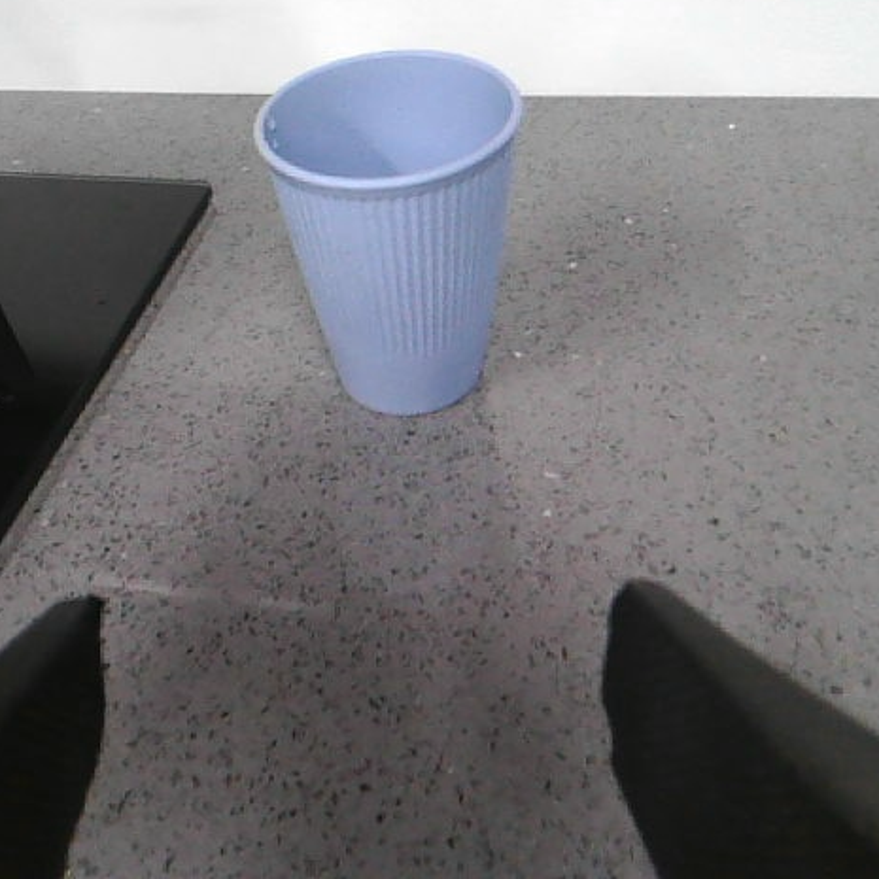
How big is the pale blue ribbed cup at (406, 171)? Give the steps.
True size ≈ 12.0 cm
Opposite edges: (365, 55), (479, 377)
Size in pixels = √((479 − 365)² + (377 − 55)²) = 342 px
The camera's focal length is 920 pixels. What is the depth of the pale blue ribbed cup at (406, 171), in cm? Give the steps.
Distance = focal length × true size ÷ size in pixels = 920 × 12.0 ÷ 342 = 32.3 cm
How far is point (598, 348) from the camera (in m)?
0.360
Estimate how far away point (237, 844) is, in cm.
24.1
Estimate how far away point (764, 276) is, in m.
0.380
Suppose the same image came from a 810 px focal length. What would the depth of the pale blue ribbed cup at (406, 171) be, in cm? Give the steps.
Distance = focal length × true size ÷ size in pixels = 810 × 12.0 ÷ 342 = 28.4 cm
